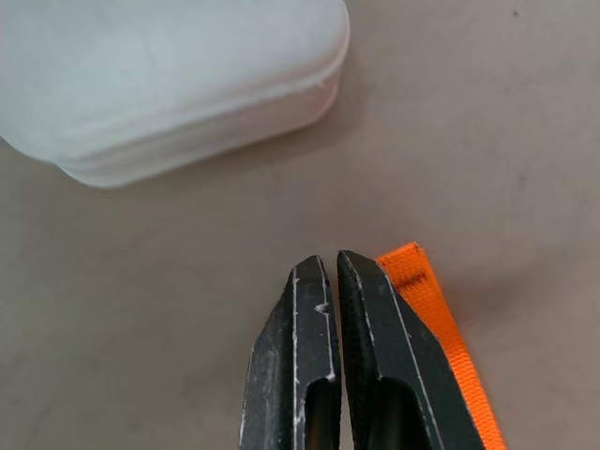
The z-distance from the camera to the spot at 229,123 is 3.9 inches.
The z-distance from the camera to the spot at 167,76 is 3.5 inches.
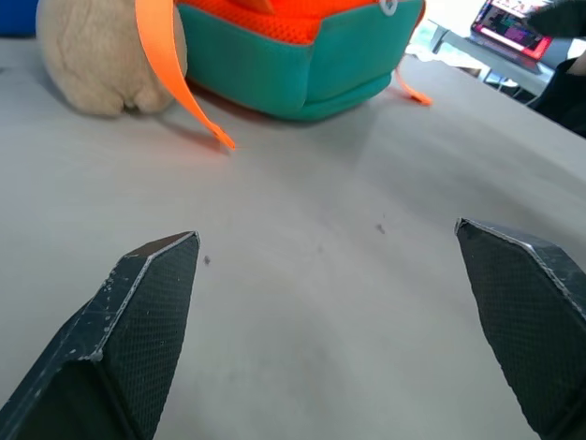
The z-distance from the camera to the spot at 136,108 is 9.3 inches.
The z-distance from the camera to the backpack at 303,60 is 9.4 inches.
